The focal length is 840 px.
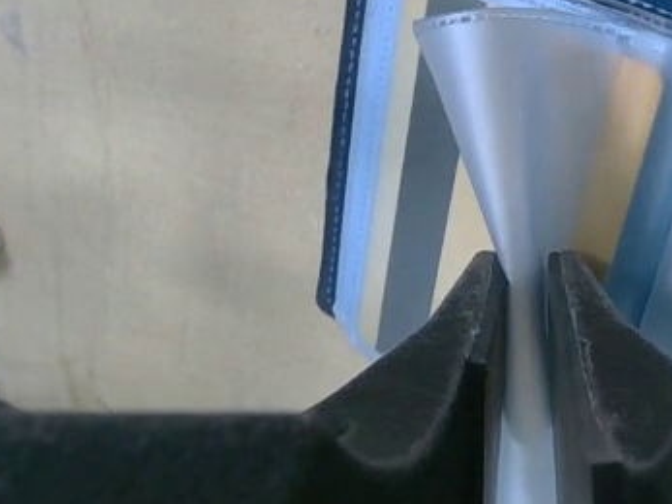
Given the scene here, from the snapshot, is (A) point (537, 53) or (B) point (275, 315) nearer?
(A) point (537, 53)

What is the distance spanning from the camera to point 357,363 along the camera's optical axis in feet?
0.737

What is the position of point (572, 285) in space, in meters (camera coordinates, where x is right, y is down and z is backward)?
(0.034, 0.005, -0.119)

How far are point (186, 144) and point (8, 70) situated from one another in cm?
10.6

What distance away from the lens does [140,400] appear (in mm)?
332

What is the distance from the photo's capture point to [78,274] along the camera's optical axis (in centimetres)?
33.6

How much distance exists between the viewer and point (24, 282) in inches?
14.85

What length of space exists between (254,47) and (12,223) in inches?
7.35

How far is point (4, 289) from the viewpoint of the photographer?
39.6cm

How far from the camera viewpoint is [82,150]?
301 mm

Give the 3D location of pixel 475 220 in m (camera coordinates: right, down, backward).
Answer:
(0.026, -0.006, -0.158)

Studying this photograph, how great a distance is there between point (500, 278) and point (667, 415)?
0.063 m

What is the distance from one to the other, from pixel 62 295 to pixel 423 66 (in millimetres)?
231

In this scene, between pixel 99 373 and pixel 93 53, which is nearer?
pixel 93 53

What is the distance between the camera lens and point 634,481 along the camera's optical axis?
0.043 meters

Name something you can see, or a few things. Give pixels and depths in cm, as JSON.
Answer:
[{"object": "credit card", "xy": [421, 196], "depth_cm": 17.0}]

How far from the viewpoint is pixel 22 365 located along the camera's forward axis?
41.1cm

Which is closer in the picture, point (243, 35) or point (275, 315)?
point (243, 35)
